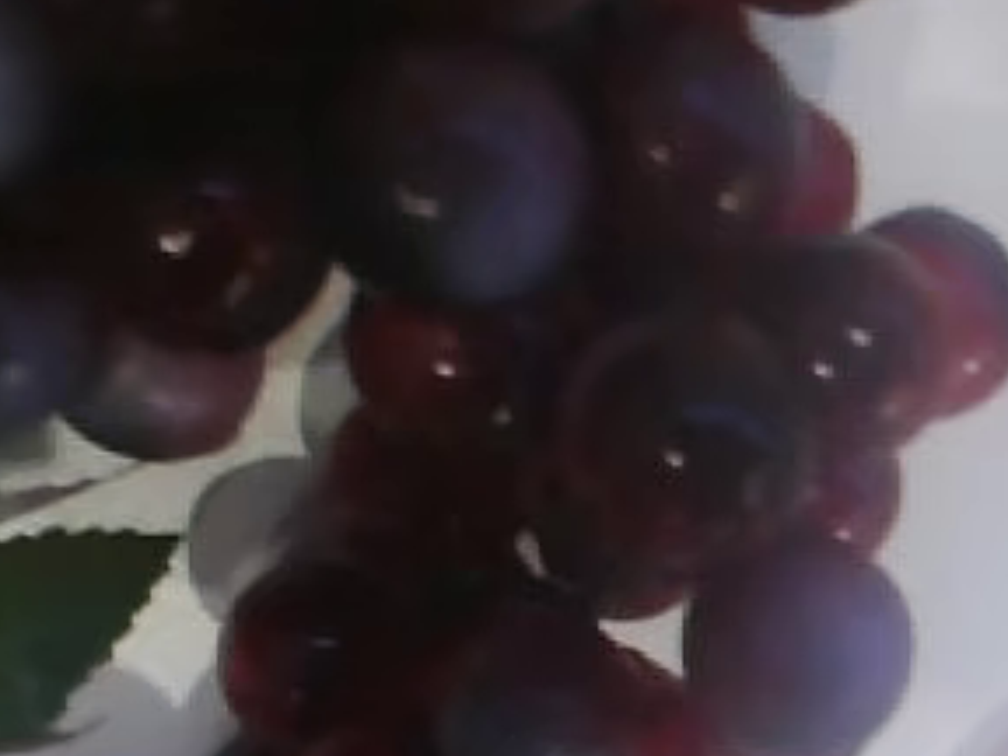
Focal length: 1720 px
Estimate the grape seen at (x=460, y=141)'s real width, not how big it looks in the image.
Best guess: 1.6 cm.
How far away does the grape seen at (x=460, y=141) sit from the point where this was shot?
10.6 cm from the camera.
